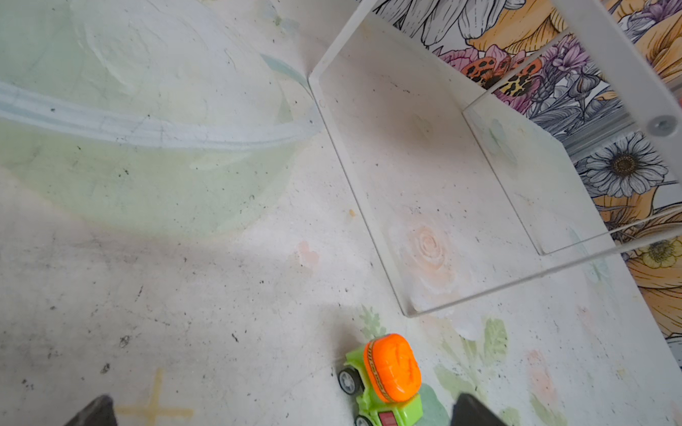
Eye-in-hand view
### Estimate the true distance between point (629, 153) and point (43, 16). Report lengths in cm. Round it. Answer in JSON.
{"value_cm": 96}

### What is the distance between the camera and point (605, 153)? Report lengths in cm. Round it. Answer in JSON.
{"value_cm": 82}

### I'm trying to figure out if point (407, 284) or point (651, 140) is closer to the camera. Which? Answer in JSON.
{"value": "point (651, 140)"}

